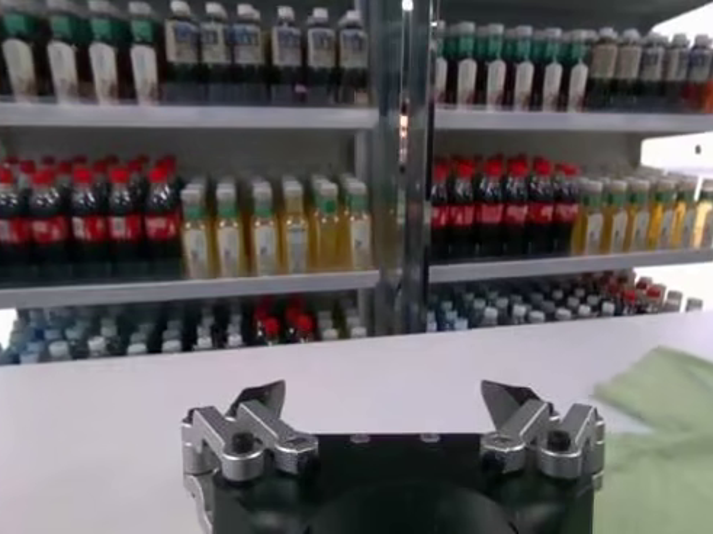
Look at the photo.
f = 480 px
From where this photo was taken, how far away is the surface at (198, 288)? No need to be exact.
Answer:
102 cm
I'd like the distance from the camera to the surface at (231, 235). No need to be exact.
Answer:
104 cm
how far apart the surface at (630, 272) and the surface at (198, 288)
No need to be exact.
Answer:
137 cm
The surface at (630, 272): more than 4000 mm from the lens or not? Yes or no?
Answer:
no
